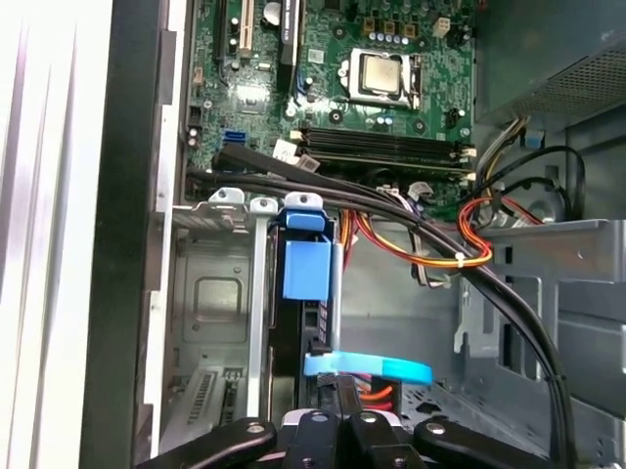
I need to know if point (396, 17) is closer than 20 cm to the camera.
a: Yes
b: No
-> b
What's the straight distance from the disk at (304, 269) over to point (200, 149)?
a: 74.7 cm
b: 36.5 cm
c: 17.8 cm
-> c
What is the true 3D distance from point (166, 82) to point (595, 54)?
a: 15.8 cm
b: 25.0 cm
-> b
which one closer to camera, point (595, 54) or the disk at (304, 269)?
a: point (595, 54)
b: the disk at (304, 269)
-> b
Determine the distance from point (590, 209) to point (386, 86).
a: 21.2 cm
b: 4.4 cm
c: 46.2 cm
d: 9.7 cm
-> a
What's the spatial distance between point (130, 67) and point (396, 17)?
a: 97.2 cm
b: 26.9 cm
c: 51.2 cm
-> b
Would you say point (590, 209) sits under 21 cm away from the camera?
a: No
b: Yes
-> a
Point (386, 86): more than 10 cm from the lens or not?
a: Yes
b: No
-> a
